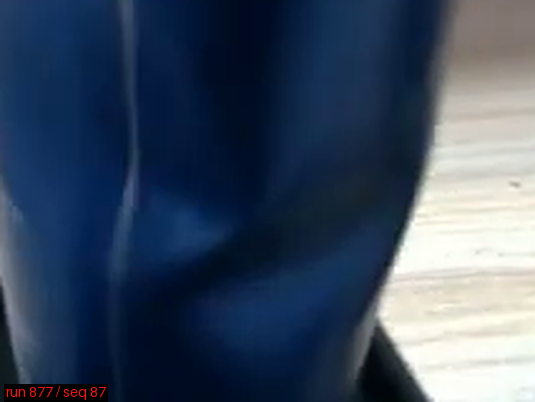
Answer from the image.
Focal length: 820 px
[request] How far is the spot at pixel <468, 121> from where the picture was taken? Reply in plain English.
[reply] From where the picture was taken, the spot at pixel <468, 121> is about 0.266 metres away.
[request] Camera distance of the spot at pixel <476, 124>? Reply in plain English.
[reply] The spot at pixel <476, 124> lies at roughly 0.266 metres from the camera.
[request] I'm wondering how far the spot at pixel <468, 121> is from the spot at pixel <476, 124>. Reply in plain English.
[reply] The vector from the spot at pixel <476, 124> to the spot at pixel <468, 121> has a length of 0.002 metres.
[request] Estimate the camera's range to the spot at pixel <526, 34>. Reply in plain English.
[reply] The camera is separated from the spot at pixel <526, 34> by 0.306 metres.
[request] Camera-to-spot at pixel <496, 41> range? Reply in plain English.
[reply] From the look of it, the spot at pixel <496, 41> is 0.300 metres from the camera.
